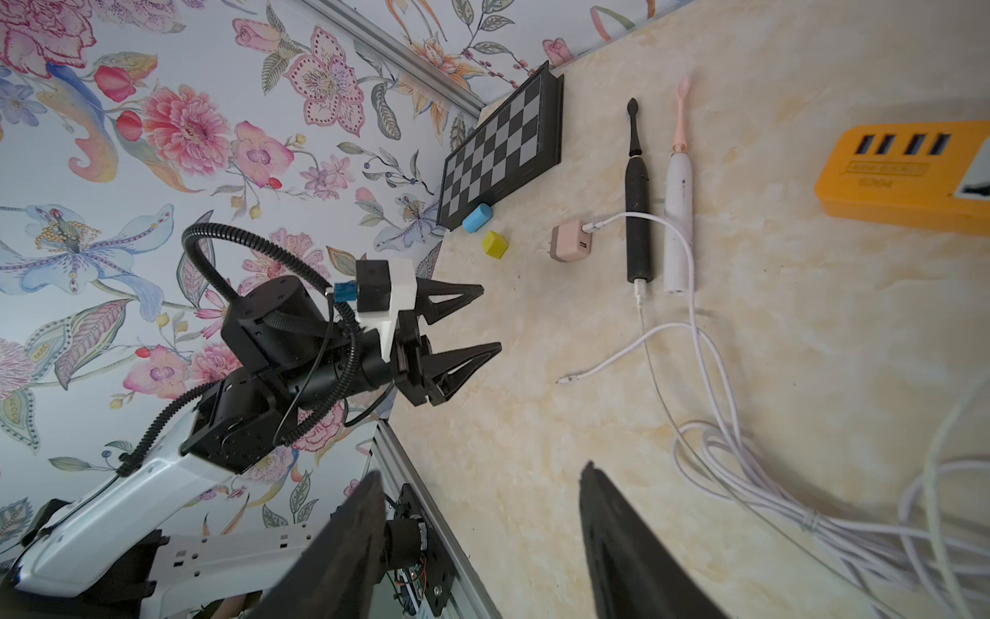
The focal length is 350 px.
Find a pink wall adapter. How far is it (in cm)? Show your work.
Location: (568, 239)
Edges: (550, 240), (591, 240)
Size in the image = 591 - 550 = 41 px
Physical size ≈ 5.1 cm
Depth = focal length * physical size / size in the image = 350 * 5.1 / 41 = 43.5 cm
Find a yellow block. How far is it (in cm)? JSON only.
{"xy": [493, 243], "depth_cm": 56.3}
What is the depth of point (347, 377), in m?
0.303
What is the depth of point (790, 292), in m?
0.261
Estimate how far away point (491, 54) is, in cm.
63.4
